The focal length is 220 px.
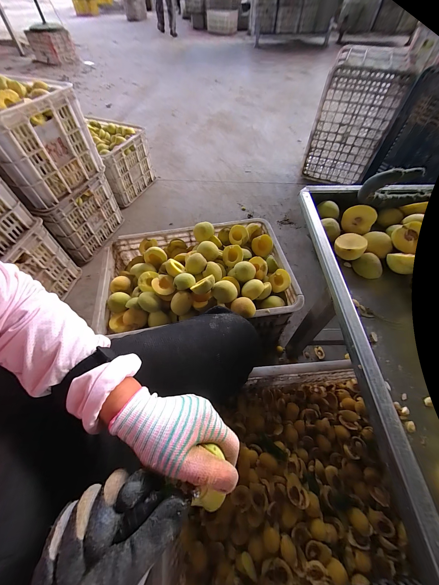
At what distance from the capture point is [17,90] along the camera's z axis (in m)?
0.710

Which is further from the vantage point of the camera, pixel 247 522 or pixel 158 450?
pixel 247 522

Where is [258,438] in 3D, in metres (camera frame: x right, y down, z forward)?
(0.087, 0.324, 0.485)

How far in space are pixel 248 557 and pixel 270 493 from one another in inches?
3.84

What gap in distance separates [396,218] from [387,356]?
0.334 meters

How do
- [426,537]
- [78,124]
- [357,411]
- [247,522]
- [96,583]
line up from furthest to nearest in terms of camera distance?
[78,124]
[357,411]
[247,522]
[426,537]
[96,583]

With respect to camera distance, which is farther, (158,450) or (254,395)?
(254,395)

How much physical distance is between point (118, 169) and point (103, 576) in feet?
4.307

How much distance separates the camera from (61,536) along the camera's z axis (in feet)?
0.565

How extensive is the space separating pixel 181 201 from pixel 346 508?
134.2cm

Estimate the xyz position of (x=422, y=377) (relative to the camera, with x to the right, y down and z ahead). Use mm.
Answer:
(308, 128, 331)

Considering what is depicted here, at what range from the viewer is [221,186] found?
133.1 centimetres

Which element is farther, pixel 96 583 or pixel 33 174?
pixel 33 174

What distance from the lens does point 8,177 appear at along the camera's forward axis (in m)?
0.666

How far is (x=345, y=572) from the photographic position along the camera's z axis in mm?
369

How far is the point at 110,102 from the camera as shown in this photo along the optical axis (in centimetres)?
209.2

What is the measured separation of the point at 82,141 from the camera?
2.637ft

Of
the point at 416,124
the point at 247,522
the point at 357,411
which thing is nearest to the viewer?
the point at 247,522

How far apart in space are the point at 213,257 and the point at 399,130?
1.053 m

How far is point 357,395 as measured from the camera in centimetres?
53.3

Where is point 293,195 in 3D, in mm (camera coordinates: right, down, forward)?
(409, -538, 1207)

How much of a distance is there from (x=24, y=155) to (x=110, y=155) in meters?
0.433

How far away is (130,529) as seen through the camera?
0.183 m
